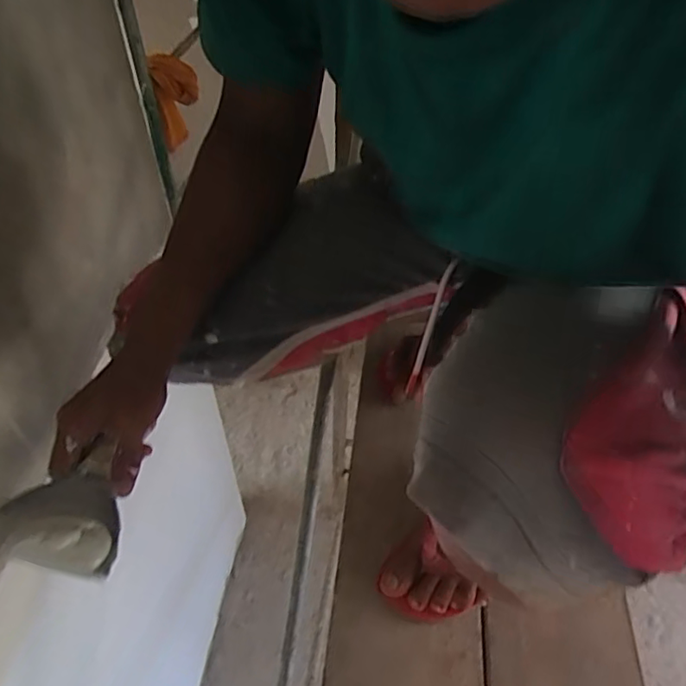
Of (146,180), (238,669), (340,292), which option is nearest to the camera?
(340,292)

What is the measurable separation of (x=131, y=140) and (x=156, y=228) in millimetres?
156

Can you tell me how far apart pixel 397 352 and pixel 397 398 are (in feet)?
0.226

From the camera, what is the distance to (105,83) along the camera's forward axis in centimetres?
79.6

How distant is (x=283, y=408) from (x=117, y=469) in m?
1.983

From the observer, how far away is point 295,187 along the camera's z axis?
0.523 m

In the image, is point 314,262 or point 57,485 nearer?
point 57,485

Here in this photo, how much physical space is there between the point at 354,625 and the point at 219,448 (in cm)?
116.5

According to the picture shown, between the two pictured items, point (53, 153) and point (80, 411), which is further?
point (53, 153)

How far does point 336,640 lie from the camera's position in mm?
548

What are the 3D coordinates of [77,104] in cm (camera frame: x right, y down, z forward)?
(-35.0, -31.5, 74.1)

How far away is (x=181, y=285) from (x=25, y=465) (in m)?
0.389

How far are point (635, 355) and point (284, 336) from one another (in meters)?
0.320

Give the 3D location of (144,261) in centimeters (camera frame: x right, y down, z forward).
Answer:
(-33.5, -13.8, 94.8)

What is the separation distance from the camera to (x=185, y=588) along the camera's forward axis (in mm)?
1572

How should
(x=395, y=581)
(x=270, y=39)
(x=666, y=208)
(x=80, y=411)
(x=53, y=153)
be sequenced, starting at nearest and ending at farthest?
(x=666, y=208)
(x=270, y=39)
(x=80, y=411)
(x=395, y=581)
(x=53, y=153)

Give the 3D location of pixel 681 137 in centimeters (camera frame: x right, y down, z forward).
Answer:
(11.2, -6.8, 18.7)

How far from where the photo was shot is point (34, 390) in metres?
0.698

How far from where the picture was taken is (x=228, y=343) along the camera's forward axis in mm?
509

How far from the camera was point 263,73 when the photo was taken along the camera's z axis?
1.330ft

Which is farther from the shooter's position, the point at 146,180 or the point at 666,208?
the point at 146,180

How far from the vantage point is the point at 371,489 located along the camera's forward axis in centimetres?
64.9

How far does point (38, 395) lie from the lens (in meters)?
0.708
